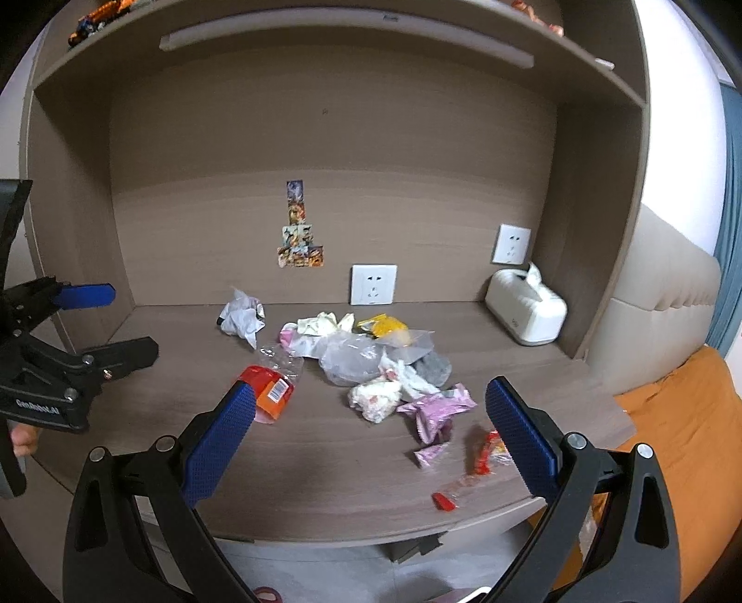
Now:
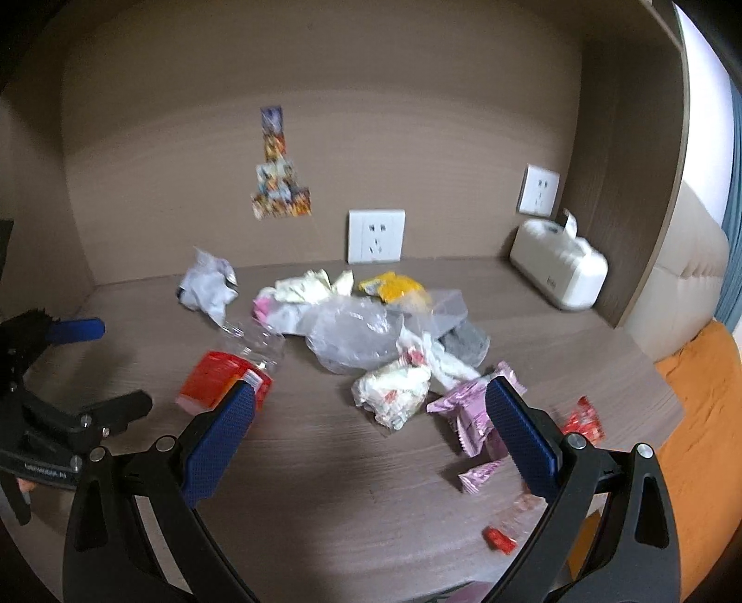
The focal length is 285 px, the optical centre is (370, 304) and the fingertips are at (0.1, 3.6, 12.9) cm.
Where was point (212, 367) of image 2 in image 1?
[252, 377]
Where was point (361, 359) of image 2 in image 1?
[355, 375]
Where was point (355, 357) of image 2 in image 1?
[351, 374]
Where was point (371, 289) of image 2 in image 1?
[366, 327]
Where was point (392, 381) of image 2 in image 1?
[374, 389]
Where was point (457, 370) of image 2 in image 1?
[422, 387]
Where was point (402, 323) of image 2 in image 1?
[384, 352]
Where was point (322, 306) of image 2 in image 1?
[330, 338]
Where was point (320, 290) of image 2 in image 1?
[329, 326]
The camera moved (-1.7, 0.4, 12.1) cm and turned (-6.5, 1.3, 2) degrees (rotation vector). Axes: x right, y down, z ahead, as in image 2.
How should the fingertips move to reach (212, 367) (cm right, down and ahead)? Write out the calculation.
Match in image 1: (252, 377)
Lens distortion: too large to triangulate
Estimated depth: about 21.2 cm
Right of the camera: about -13.5 cm
Down from the camera: about 5.4 cm
Offset = (right, down, depth) - fingertips = (-13.5, 5.4, 21.2) - (0.1, 3.6, 12.9) = (-13.6, 1.8, 8.3) cm
Would closing now pinch that exact spot? no
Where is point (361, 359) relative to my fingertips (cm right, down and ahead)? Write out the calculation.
Match in image 1: (355, 375)
Lens distortion: too large to triangulate
Estimated depth: about 24.2 cm
Right of the camera = (x - centre x) * depth / focal length = (361 - 370) * 24.2 / 285 = -0.8 cm
Down from the camera = (y - centre y) * depth / focal length = (359 - 304) * 24.2 / 285 = 4.7 cm
Offset = (right, down, depth) - fingertips = (-0.8, 4.7, 24.2) - (0.1, 3.6, 12.9) = (-0.9, 1.1, 11.3) cm
Would closing now pinch that exact spot? no
